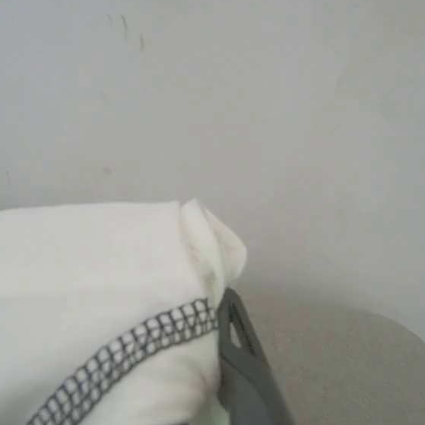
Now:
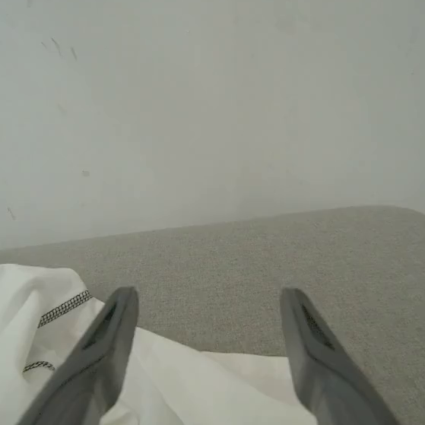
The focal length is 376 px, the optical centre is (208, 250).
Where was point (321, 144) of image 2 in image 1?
[364, 236]
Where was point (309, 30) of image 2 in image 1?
[412, 126]
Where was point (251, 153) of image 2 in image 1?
[290, 218]
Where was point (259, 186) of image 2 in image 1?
[283, 249]
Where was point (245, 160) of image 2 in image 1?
[281, 221]
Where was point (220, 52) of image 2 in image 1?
[307, 111]
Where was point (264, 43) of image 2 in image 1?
[358, 120]
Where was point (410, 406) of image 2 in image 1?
out of view
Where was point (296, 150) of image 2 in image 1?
[337, 231]
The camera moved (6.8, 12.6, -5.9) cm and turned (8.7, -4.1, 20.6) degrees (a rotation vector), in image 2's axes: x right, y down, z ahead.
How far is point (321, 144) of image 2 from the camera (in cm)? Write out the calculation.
Match in image 1: (364, 236)
Lens distortion: small
With the camera's turn undone = (364, 236) rotated by (-8.7, 4.1, -20.6) degrees = (390, 232)
Parallax in y = 232 - 144 = 88 px
Pixels from centre = 232 - 250 = -18 px
Depth = (focal length * move down - pixels from centre * move ahead) / parallax = (376 * 12.6 - (-18) * (-5.9)) / 88 = (4737.6 - 106.2) / 88 = 4631.4 / 88 = 52.6 cm
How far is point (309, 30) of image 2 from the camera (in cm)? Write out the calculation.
Match in image 1: (412, 126)
Lens distortion: small
With the camera's turn undone = (412, 126) rotated by (-8.7, 4.1, -20.6) degrees = (389, 116)
Parallax in y = 116 - 30 = 86 px
Pixels from centre = 116 - 250 = -134 px
Depth = (focal length * move down - pixels from centre * move ahead) / parallax = (376 * 12.6 - (-134) * (-5.9)) / 86 = (4737.6 - 790.6) / 86 = 3947 / 86 = 45.9 cm
